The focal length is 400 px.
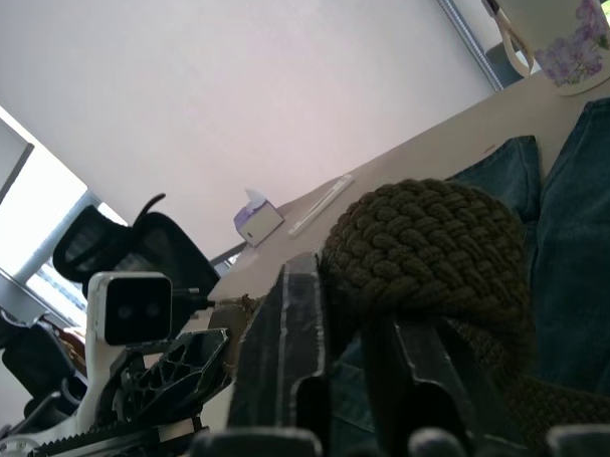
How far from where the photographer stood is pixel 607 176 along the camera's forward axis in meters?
0.29

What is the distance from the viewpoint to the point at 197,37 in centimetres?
99.1

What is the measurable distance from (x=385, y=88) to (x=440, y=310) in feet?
2.92

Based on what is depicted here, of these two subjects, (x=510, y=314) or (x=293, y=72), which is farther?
(x=293, y=72)

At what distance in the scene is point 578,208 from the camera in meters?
0.29

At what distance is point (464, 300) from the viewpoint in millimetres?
70

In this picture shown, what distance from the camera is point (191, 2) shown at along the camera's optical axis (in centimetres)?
94.0

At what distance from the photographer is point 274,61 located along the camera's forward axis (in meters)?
0.96

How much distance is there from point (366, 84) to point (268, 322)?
0.91 m

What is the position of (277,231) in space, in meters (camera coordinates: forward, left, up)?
(0.879, 0.060, -0.006)

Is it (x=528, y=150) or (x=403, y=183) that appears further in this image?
(x=528, y=150)

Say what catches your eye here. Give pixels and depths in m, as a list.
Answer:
- braid (426,249): 0.074 m

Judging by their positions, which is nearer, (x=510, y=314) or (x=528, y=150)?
(x=510, y=314)

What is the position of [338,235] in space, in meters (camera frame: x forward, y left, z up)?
(0.087, -0.007, -0.001)

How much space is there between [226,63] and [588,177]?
35.83 inches

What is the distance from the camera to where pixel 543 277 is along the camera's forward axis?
0.26 m

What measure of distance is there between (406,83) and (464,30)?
0.504 feet

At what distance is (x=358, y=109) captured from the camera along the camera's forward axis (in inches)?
36.96
